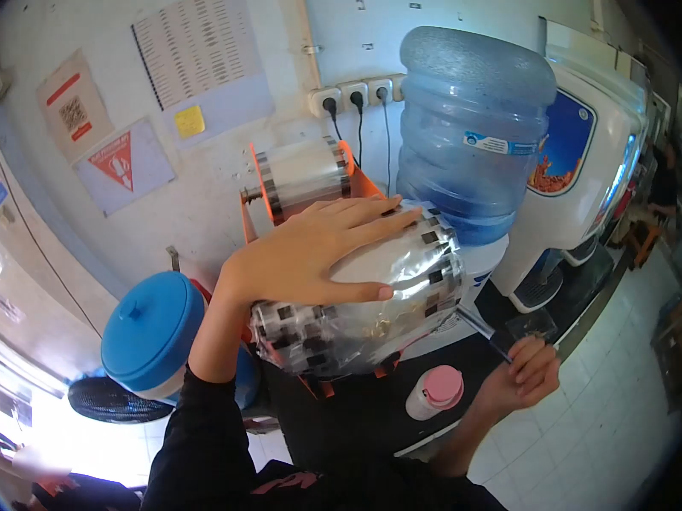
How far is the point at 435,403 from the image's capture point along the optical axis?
0.410 metres

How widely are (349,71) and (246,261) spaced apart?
0.711 m

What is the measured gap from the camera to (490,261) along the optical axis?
0.522 m

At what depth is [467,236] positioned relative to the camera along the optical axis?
413 mm

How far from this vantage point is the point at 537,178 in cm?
44.9

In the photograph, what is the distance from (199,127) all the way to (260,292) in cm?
62.7

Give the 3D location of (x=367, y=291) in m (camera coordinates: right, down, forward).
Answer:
(0.020, 0.027, 0.195)

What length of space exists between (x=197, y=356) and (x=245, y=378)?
62.9cm

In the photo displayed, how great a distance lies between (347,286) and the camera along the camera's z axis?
0.628 ft

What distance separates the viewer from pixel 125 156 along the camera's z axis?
0.511m

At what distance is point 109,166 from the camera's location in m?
0.504

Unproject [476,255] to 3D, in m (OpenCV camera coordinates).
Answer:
(0.295, 0.002, 0.513)

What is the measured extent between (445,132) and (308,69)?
466 millimetres

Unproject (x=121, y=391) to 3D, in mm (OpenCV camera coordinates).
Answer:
(-955, 618, 726)

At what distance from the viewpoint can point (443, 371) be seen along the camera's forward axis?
0.421 m

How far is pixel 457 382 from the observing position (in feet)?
1.351

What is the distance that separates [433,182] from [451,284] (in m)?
0.213
